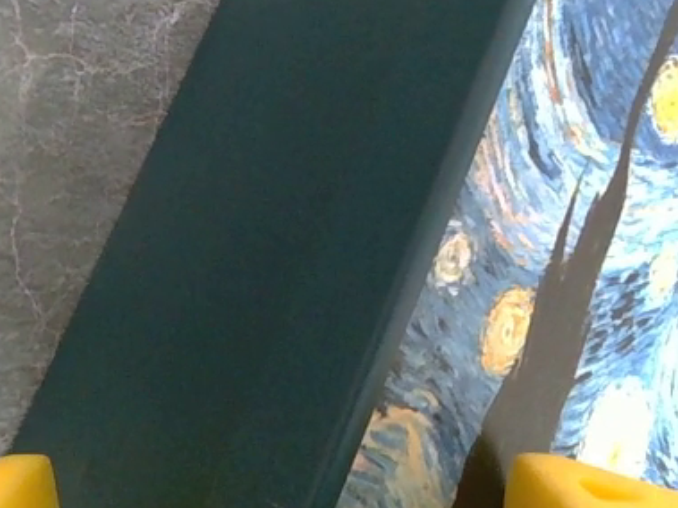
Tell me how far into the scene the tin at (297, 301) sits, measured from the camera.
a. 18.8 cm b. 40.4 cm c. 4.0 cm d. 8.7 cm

d

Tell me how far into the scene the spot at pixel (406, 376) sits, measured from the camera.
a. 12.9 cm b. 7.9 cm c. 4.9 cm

b

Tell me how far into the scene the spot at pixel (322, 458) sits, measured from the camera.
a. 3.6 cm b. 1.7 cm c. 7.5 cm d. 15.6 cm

c

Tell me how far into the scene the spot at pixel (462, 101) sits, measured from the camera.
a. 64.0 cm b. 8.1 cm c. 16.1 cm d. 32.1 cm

b

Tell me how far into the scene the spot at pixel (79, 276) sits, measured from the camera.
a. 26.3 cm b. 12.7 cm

b

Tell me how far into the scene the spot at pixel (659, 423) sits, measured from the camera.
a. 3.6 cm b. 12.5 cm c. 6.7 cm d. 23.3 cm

b

